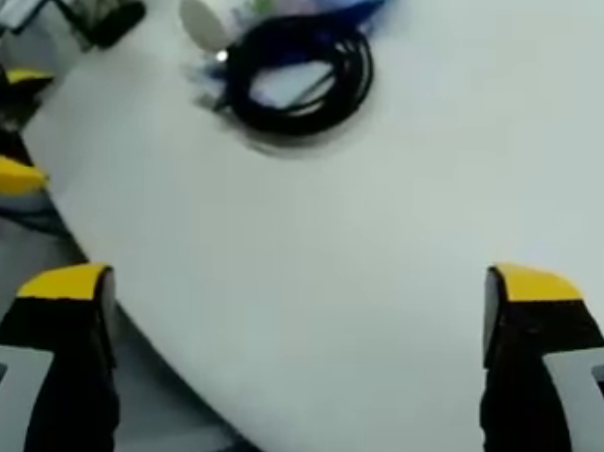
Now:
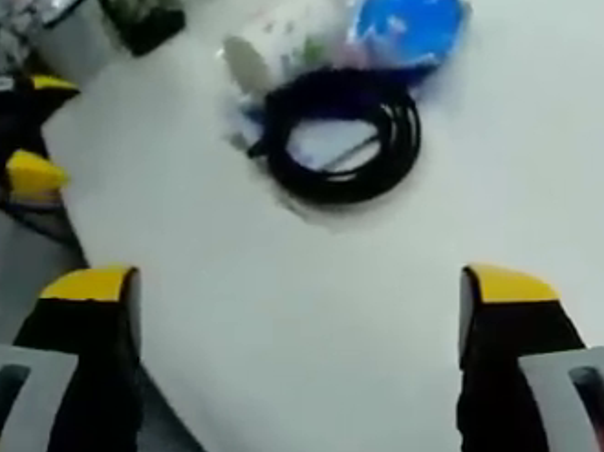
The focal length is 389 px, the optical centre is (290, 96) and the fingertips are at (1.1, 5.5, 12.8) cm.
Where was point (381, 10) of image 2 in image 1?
out of view
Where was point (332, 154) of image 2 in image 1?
[292, 95]
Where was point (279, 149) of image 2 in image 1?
[242, 96]
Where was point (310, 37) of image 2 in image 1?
out of view
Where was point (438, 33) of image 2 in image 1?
out of view
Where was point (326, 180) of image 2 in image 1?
[287, 115]
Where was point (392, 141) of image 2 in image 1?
[346, 74]
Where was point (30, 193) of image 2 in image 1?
[11, 195]
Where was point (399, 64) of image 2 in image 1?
[345, 3]
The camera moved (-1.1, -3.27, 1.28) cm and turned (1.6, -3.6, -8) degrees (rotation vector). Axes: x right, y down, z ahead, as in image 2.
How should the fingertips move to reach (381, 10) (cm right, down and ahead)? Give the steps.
Same point in image 1: out of view, so can't triangulate
Estimated depth ≈ 32.2 cm
Right of the camera ≈ 7.8 cm
Down from the camera ≈ -7.4 cm
Offset = (right, down, depth) − fingertips = (7.8, -7.4, 32.2) − (1.1, 5.5, 12.8) = (6.7, -12.9, 19.4) cm
Would closing now pinch that exact spot? no
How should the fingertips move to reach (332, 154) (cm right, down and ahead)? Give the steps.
Same point in image 1: (292, 95)
Lens distortion: small
With the camera's turn undone = (292, 95) rotated by (-1.6, 3.6, 8) degrees = (316, 108)
Shift in y = 108 − 154 = -46 px
Pixels from centre = 108 − 96 = 12 px
Depth = (focal length × move down − pixels from centre × move ahead) ÷ shift = (389 × (-3.27) − 12 × 1.28) ÷ (-46) = (-1272.03 − 15.36) ÷ (-46) = -1287.39 ÷ (-46) = 28.0 cm
Right of the camera = (x − centre x) × depth ÷ focal length = (332 − 290) × 28.0 ÷ 389 = 3.0 cm
Down from the camera = (y − centre y) × depth ÷ focal length = (154 − 96) × 28.0 ÷ 389 = 4.2 cm
Offset = (right, down, depth) − fingertips = (3.0, 4.2, 28.0) − (1.1, 5.5, 12.8) = (1.9, -1.3, 15.2) cm
Would closing now pinch that exact spot? no
